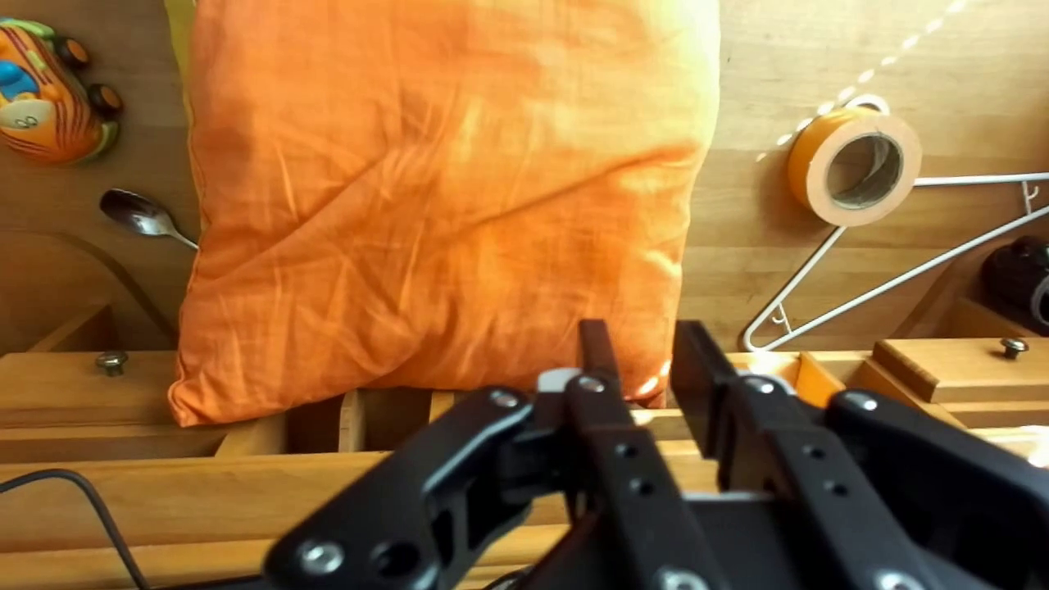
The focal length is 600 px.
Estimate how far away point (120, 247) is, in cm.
61.2
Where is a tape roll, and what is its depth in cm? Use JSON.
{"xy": [856, 169], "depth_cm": 66.6}
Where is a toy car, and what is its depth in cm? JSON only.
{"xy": [46, 93], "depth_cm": 50.8}
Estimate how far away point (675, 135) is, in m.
0.416
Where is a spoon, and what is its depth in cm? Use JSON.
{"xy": [134, 211], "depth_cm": 58.9}
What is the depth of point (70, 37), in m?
0.533
